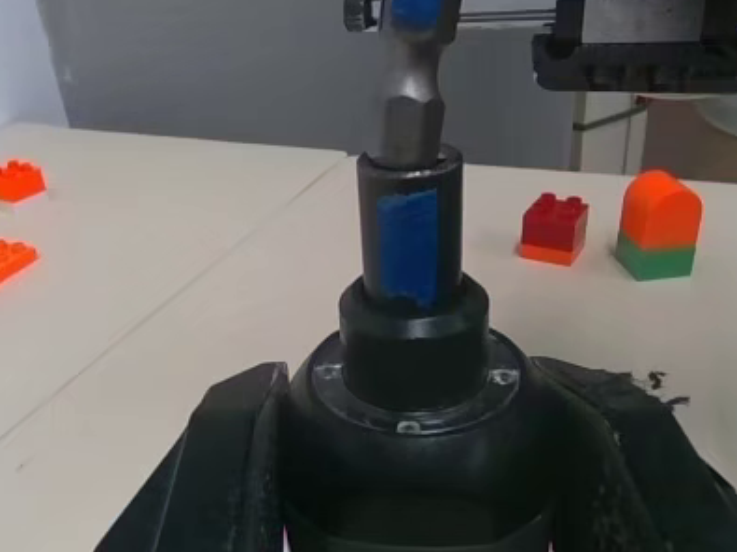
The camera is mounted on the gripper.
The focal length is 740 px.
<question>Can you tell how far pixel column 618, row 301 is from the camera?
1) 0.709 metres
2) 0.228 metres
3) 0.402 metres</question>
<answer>3</answer>
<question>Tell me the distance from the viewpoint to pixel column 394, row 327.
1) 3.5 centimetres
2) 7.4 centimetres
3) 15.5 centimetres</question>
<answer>2</answer>
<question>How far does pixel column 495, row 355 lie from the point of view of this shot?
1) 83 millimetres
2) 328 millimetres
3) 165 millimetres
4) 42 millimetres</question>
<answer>1</answer>
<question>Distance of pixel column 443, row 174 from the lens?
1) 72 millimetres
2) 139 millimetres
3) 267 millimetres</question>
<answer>1</answer>
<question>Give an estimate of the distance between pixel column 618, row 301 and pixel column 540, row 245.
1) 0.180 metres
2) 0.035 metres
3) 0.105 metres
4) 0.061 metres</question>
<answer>4</answer>
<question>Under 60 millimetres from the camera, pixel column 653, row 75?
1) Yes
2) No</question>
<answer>2</answer>
